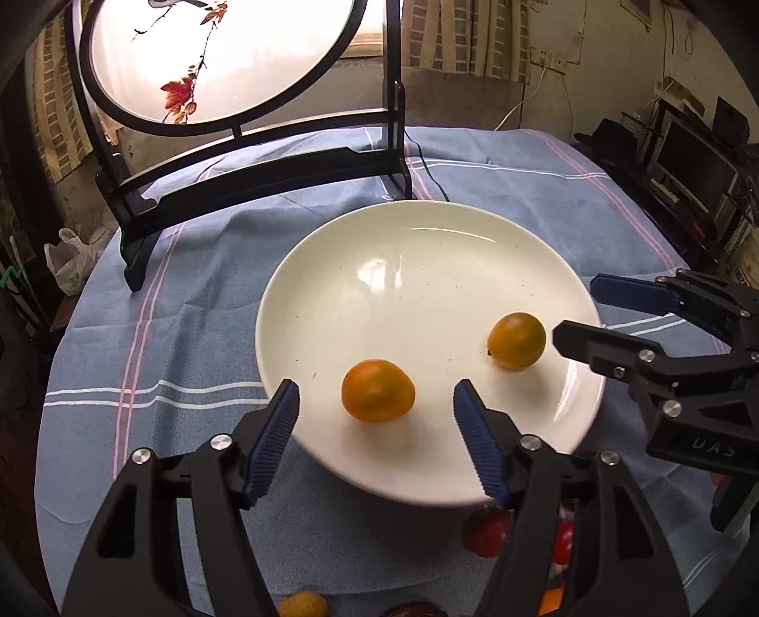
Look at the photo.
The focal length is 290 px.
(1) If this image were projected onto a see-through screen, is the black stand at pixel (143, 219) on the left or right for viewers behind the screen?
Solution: Right.
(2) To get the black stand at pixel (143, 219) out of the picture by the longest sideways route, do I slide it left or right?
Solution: Right.
